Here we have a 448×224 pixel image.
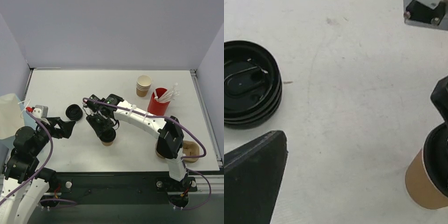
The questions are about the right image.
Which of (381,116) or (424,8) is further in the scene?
(381,116)

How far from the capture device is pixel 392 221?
1.321ft

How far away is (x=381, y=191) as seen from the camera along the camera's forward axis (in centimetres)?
41.7

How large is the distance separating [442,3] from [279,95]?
0.24 m

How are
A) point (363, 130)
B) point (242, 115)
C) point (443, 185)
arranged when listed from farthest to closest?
point (363, 130), point (242, 115), point (443, 185)

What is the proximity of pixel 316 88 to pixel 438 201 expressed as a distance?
8.30 inches

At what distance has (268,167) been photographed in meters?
0.14

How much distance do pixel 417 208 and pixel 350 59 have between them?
0.23 metres

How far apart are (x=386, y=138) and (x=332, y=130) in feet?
0.23

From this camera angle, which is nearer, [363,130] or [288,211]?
[288,211]

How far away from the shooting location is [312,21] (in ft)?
1.70

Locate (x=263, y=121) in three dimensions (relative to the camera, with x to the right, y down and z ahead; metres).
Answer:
(-0.081, 0.010, 0.411)

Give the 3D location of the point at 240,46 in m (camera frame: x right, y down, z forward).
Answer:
(-0.101, -0.071, 0.391)

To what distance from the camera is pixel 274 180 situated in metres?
0.14

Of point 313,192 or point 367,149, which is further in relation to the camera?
point 367,149

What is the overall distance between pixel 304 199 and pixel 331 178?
0.130 ft

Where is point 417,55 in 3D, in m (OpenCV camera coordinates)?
(0.128, -0.088, 0.531)

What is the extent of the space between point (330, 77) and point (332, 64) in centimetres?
2.1

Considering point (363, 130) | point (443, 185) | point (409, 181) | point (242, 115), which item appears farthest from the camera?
point (363, 130)

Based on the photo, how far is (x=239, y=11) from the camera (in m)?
0.50

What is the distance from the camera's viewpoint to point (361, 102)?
0.47 m

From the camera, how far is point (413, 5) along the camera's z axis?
8.66 inches

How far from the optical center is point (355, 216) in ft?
1.31
